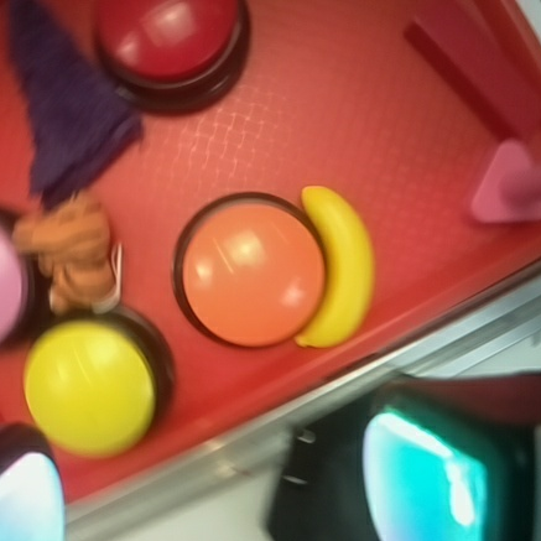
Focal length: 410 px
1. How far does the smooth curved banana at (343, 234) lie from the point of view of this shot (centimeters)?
21.5 cm
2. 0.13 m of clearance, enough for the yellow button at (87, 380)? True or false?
true
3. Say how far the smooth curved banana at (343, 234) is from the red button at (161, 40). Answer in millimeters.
132 mm
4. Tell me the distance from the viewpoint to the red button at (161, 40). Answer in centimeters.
19.0 cm
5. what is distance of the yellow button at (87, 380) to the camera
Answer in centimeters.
21.0 cm
